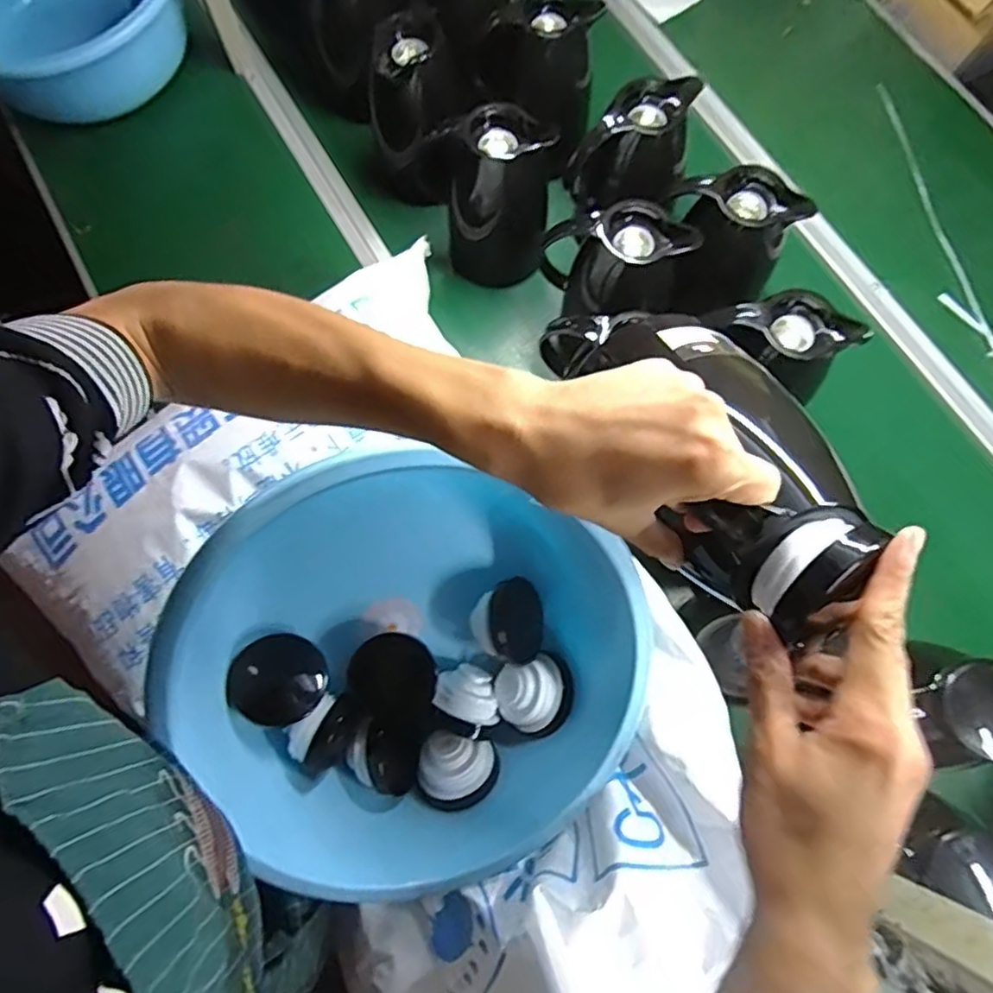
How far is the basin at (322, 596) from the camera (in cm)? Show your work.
Endpoints: (144, 676), (648, 673)
Actual size: about 44.1 cm
Apparent size = sqrt((648 - 144)^2 + (676 - 673)^2) = 504 px
Focal length: about 650 px
Depth = focal length * actual size / apparent size = 650 * 44.1 / 504 = 56.9 cm
